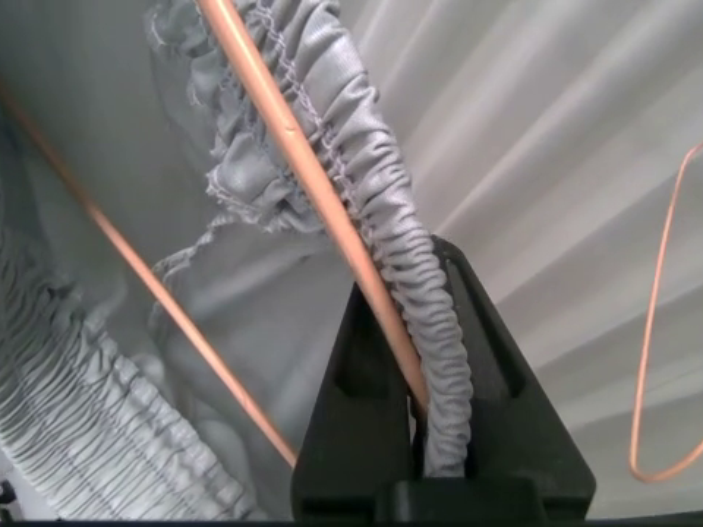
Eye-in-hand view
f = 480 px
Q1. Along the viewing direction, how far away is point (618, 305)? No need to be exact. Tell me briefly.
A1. Close to 1014 millimetres.

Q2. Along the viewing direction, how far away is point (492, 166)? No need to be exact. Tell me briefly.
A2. Close to 1198 millimetres.

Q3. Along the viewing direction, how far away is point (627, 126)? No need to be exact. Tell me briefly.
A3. Close to 918 millimetres.

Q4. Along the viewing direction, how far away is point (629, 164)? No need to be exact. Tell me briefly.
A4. Close to 936 millimetres.

